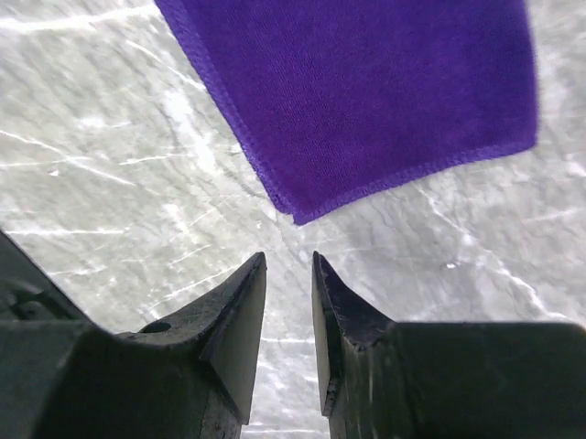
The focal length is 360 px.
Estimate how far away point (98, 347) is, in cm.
3.6
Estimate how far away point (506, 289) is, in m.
0.23
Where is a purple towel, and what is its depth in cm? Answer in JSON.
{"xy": [349, 100], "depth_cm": 18.4}
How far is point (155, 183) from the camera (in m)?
0.22
